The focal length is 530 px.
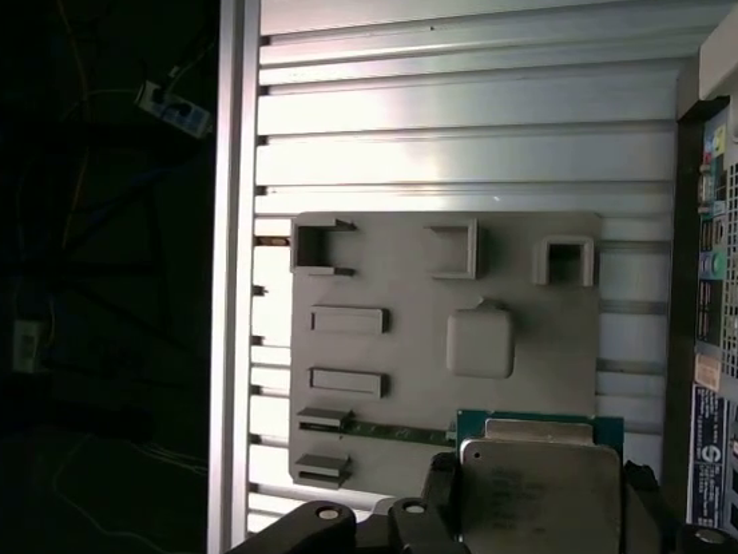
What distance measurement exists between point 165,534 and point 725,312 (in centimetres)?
143.8

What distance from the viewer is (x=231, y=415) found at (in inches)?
16.39

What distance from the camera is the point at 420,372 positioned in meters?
0.372

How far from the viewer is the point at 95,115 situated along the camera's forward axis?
1.396 m

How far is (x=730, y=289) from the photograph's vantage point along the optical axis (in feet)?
0.892

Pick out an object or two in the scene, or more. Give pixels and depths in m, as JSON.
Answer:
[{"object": "cpu", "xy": [540, 498], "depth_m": 0.147}]

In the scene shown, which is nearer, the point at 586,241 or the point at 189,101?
the point at 586,241

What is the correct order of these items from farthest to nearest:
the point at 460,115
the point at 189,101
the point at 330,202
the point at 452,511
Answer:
the point at 189,101, the point at 330,202, the point at 460,115, the point at 452,511

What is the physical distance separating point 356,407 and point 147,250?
44.78 inches

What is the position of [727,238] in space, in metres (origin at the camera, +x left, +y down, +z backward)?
(-0.189, -0.020, -0.278)

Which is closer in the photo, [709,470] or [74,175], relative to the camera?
[709,470]

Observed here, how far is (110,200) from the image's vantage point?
138.9 centimetres

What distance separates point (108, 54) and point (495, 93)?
135.6 centimetres

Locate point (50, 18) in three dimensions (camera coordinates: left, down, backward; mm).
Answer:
(873, -708, -1433)

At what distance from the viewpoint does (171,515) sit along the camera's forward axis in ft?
4.399

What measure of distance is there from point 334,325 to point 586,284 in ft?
0.557

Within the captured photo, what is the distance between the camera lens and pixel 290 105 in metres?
0.404

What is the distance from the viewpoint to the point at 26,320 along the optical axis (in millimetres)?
1473
